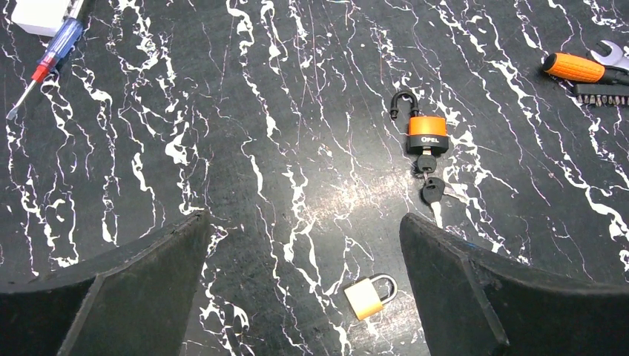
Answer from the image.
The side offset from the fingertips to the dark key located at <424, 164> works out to 5.5 inches right.
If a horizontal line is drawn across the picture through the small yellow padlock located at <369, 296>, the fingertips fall above it.
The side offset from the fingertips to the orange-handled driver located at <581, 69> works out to 13.5 inches right.
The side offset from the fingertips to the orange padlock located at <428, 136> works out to 5.7 inches right.
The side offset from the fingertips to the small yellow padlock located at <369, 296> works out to 2.7 inches right.
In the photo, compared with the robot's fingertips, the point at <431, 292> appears lower.
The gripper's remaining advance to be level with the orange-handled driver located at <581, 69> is 10.9 inches.
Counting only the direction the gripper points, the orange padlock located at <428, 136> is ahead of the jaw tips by 7.9 inches.
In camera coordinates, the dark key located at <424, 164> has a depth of 15.0 inches.
